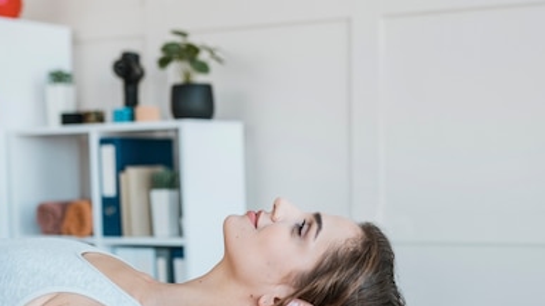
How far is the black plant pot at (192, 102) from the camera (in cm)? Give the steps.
Edges: (170, 101), (214, 101)
True span ≈ 15.4 cm
Span in the image = 214 − 170 = 44 px
Focal length ≈ 940 px
Distance from the camera = focal length × true span / span in the image = 940 × 15.4 / 44 = 329.0 cm
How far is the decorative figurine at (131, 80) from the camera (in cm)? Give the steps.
Edges: (121, 53), (137, 104)
True span ≈ 19.7 cm
Span in the image = √((137 − 121)² + (104 − 53)²) = 53 px
Distance from the camera = focal length × true span / span in the image = 940 × 19.7 / 53 = 349.4 cm
